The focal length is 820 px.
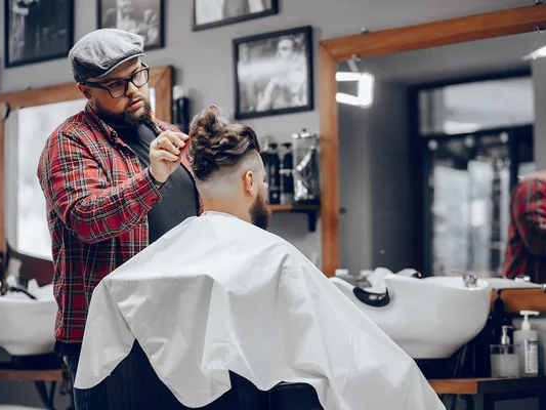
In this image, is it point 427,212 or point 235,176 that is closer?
point 235,176

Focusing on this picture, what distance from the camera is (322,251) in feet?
11.2

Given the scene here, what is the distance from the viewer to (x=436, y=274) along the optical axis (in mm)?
3261

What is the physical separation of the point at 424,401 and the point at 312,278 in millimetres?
343

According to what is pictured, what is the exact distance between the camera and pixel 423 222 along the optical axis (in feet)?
11.1

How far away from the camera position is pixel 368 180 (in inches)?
132

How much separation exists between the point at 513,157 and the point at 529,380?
923mm

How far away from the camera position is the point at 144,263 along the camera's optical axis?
1.79m

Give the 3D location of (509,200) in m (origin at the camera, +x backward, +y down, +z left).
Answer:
(-3.37, -0.02, -0.97)

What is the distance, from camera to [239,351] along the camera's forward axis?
1598 mm

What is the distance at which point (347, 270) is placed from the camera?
11.0 ft

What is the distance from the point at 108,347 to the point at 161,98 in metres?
2.34

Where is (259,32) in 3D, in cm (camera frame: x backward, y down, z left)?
(-364, -77, 6)

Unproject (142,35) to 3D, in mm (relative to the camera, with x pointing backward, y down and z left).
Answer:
(-3972, -824, 633)

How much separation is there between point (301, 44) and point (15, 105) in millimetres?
1737

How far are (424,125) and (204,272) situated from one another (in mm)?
1938

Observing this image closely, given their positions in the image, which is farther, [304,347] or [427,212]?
[427,212]

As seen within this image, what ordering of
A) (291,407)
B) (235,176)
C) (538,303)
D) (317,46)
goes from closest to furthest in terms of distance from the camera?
1. (291,407)
2. (235,176)
3. (538,303)
4. (317,46)

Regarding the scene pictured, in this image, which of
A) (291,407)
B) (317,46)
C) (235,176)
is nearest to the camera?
(291,407)

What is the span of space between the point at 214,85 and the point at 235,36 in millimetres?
242

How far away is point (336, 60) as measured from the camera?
11.2 feet

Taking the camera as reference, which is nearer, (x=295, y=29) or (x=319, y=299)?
(x=319, y=299)

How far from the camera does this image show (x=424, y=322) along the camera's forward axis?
2737mm
